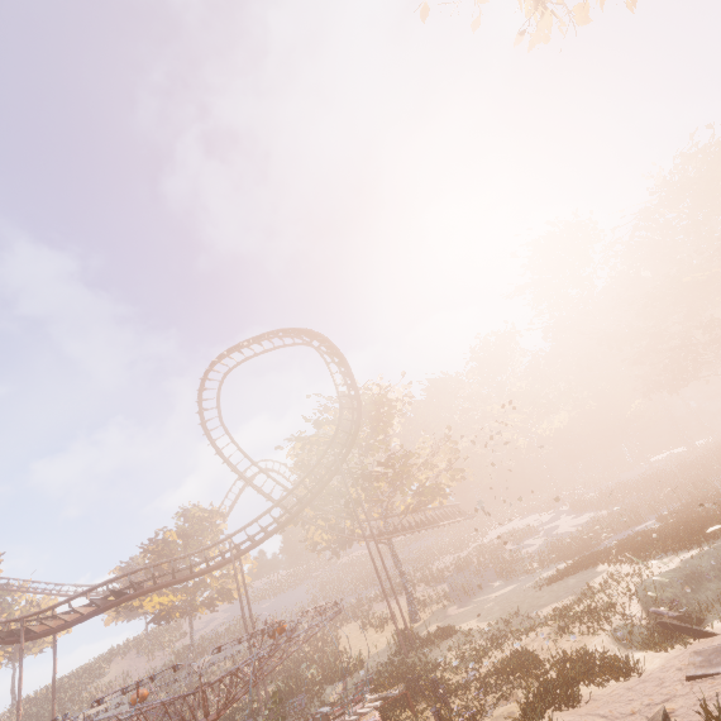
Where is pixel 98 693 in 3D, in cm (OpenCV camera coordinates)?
(-2922, 3729, 4644)

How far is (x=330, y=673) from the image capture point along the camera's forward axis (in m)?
24.9

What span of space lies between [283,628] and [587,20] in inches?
1028

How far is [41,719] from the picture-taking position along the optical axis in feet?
146

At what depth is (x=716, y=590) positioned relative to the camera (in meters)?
12.3

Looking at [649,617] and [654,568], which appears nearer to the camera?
[649,617]

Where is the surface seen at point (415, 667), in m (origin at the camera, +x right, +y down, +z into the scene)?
(2.48, 13.62, 17.91)

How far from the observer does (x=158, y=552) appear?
134ft

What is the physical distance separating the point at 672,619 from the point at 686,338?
45.2 m

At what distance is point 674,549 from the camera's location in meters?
15.3

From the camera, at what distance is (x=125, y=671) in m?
51.6

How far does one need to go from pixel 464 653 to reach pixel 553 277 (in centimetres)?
6228

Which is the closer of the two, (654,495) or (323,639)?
(323,639)

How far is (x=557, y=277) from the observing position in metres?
66.8

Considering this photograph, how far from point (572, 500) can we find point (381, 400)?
1200 inches

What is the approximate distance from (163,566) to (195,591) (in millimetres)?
5777

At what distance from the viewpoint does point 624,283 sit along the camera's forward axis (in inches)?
2189

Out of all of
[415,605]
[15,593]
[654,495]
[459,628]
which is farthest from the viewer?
[15,593]

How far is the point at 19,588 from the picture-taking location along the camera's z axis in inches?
2115

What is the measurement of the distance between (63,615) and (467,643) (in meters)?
20.6

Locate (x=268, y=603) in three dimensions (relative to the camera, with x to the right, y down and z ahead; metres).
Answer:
(-13.56, 36.44, 61.12)

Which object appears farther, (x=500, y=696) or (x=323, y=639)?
(x=323, y=639)

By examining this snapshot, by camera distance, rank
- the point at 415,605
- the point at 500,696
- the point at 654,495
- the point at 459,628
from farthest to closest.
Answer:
the point at 654,495, the point at 415,605, the point at 459,628, the point at 500,696
